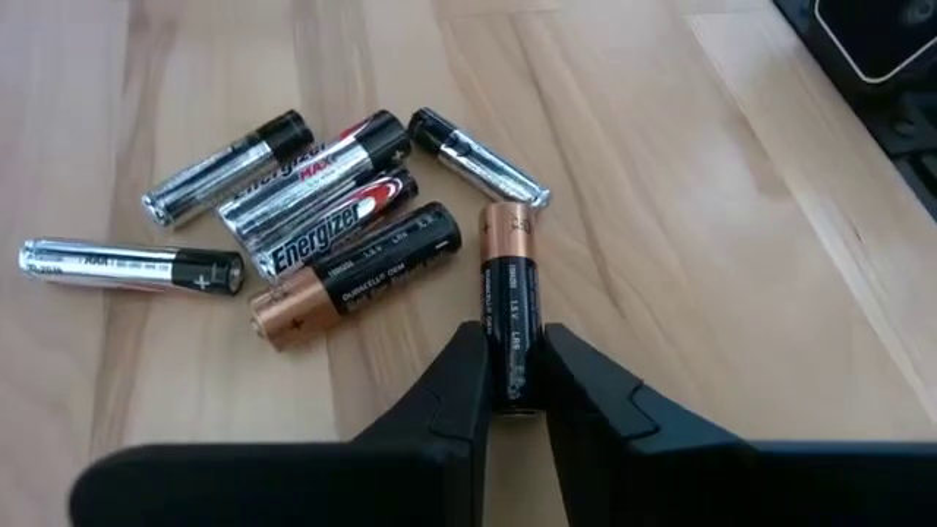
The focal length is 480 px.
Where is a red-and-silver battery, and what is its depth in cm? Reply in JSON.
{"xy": [268, 210], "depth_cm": 10.5}
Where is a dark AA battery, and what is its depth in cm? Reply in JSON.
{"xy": [505, 221], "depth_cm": 10.5}
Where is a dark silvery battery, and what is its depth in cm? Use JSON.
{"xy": [460, 152], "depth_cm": 11.7}
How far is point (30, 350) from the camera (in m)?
0.089
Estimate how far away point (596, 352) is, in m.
0.089
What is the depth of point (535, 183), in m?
0.113
